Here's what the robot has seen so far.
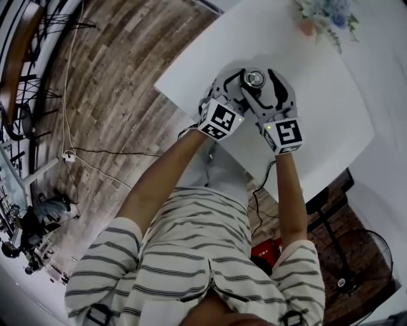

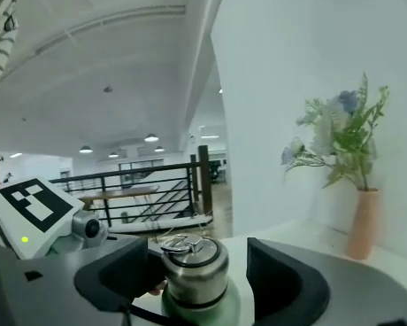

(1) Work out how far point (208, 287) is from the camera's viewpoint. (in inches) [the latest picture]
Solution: around 2.5 inches
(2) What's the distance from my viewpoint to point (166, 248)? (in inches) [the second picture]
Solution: around 3.1 inches
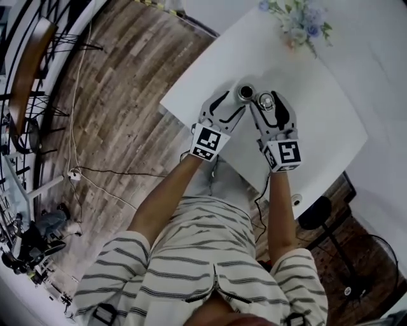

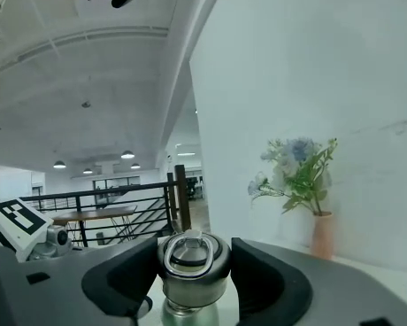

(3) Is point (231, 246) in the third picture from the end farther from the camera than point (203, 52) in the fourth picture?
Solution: no
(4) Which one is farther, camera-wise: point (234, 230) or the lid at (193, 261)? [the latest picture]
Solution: point (234, 230)
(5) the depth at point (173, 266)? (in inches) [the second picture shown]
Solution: around 2.6 inches
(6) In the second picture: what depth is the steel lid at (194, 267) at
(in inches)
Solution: around 2.6 inches
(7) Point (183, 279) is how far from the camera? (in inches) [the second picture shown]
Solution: around 2.4 inches
